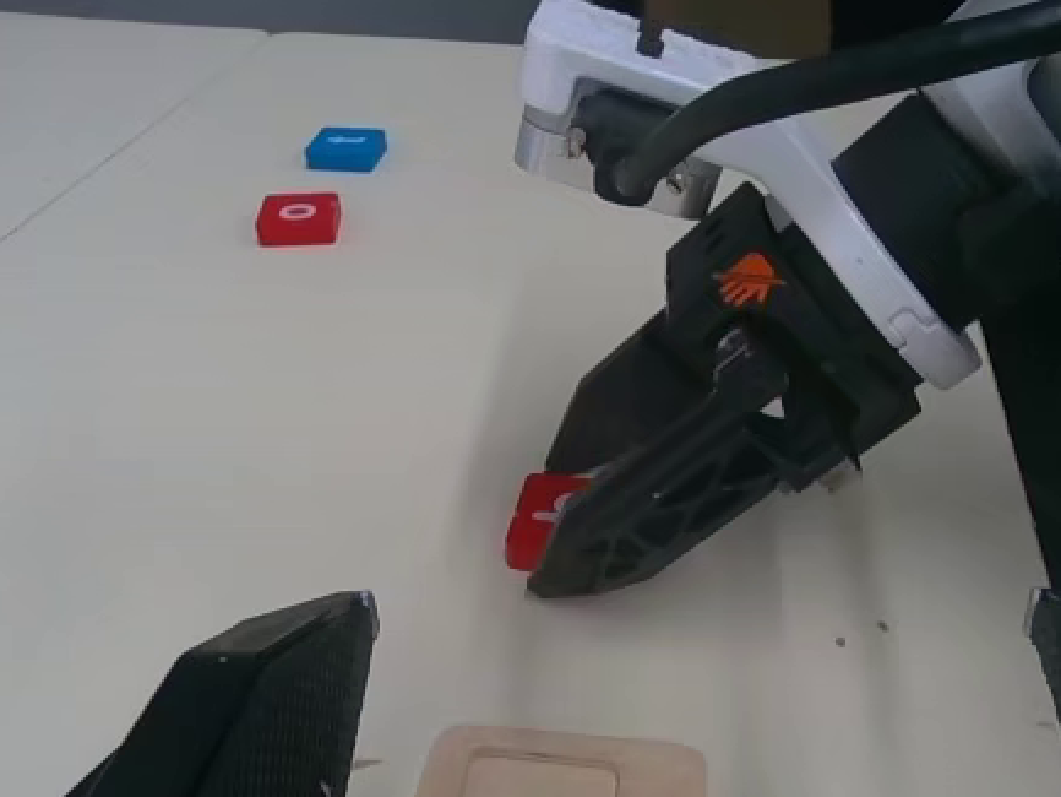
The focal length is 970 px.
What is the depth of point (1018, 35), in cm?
12.7
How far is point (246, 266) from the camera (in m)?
0.403
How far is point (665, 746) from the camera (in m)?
0.227
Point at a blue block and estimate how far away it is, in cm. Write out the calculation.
Location: (339, 148)
Endpoints: (307, 149), (385, 149)
Apparent size = 385 - 307 = 78 px
True size ~ 3.9 cm
Depth = focal length * true size / apparent size = 970 * 3.9 / 78 = 48.5 cm
